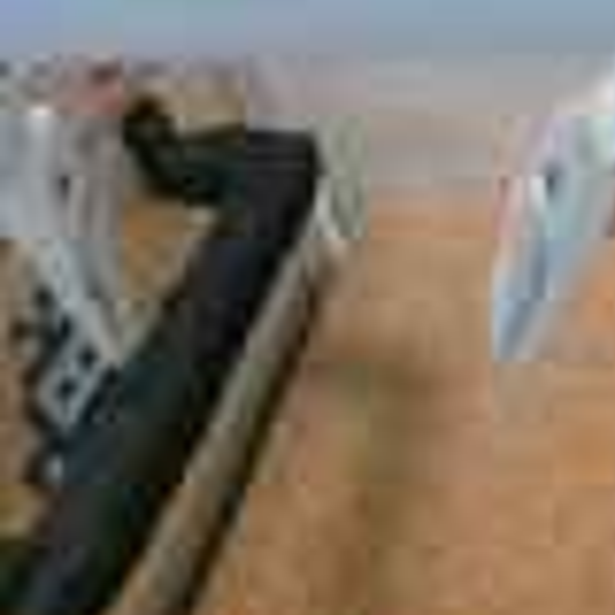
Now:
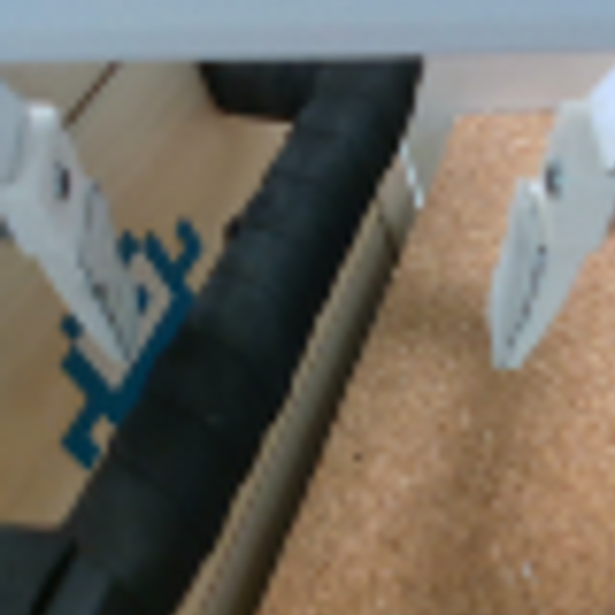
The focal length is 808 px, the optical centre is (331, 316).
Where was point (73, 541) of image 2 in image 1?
[35, 547]
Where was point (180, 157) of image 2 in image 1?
[123, 236]
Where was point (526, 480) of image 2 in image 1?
[419, 502]
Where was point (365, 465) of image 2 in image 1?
[285, 493]
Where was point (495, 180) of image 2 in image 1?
[402, 245]
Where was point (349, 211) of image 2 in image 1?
[256, 286]
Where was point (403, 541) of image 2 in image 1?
[315, 557]
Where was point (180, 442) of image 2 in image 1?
[118, 468]
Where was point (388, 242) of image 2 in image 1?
[311, 298]
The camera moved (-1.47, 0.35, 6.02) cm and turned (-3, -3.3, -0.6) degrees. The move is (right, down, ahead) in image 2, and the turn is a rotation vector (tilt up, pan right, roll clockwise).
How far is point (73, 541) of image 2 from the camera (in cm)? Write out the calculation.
Same point in image 1: (35, 547)
Lens distortion: small
With the camera's turn undone = (35, 547) rotated by (3, 3.3, 0.6) degrees = (88, 495)
Disparity in y = 495 − 541 = -46 px
Pixels from centre = 495 − 316 = 179 px
Depth = (focal length × move down − pixels from centre × move ahead) / disparity = (808 × 0.35 − 179 × 6.02) / (-46) = (282.8 − 1077.58) / (-46) = -794.78 / (-46) = 17.3 cm
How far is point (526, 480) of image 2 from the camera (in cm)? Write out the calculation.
Same point in image 1: (419, 502)
Lens distortion: small
With the camera's turn undone = (419, 502) rotated by (3, 3.3, 0.6) degrees = (464, 460)
Disparity in x = 464 − 526 = -62 px
Pixels from centre = 464 − 331 = 133 px
Depth = (focal length × move right − pixels from centre × move ahead) / disparity = (808 × (-1.47) − 133 × 6.02) / (-62) = (-1187.76 − 800.66) / (-62) = -1988.42 / (-62) = 32.1 cm
